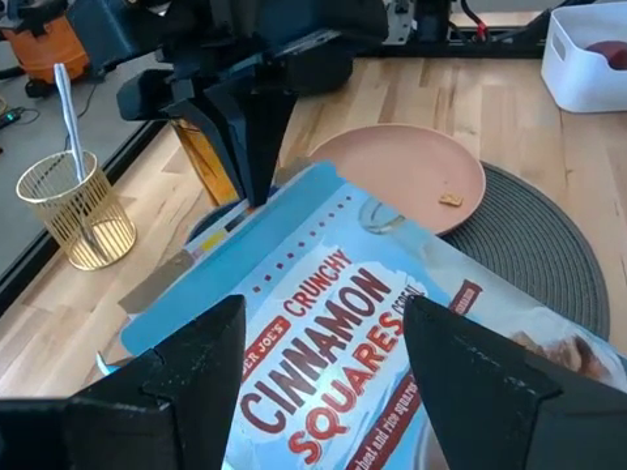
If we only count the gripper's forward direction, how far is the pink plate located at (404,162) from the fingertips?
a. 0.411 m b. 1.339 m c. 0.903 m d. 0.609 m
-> a
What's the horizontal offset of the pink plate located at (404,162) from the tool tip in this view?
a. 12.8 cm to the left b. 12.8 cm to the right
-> b
